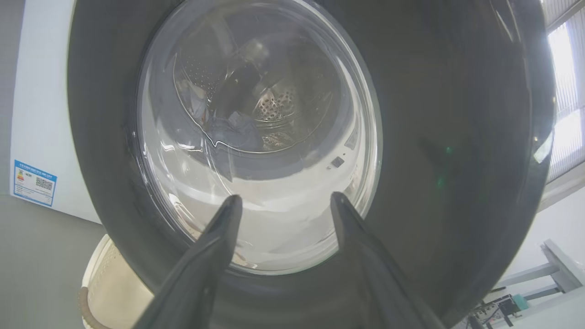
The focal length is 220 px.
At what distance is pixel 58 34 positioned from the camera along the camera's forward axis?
0.797ft

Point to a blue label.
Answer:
[34, 182]

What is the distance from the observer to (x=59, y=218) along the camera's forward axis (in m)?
0.447

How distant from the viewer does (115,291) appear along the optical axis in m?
0.433

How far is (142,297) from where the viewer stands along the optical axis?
45.4cm

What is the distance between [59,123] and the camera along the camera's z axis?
0.316m

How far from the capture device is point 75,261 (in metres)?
0.422

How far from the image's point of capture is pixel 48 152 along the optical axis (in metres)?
0.346

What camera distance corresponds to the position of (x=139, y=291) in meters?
0.461
